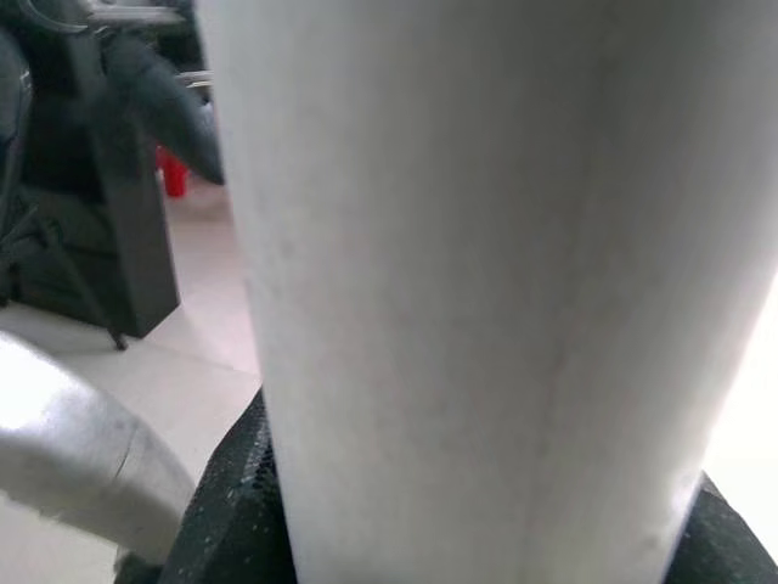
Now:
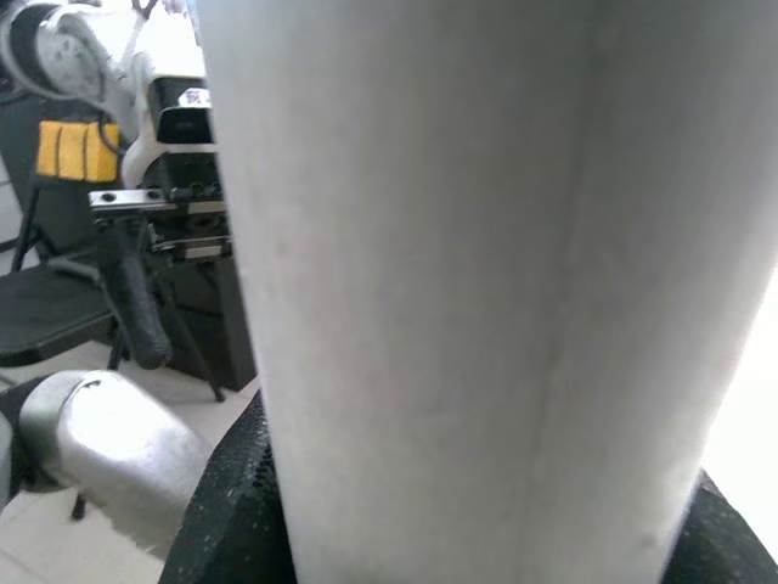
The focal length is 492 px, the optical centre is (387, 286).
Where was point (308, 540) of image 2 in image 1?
on the gripper
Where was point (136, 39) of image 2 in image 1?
out of view
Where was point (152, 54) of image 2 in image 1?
out of view
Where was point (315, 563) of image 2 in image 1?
on the gripper
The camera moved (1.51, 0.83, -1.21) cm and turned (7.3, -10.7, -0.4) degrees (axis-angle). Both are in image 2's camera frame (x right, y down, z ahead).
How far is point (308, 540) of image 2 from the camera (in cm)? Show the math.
Match in image 1: it moves with the camera, so can't triangulate
Depth ≈ 6.1 cm
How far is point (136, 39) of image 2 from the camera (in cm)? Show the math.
Match in image 1: out of view, so can't triangulate
Depth ≈ 24.9 cm
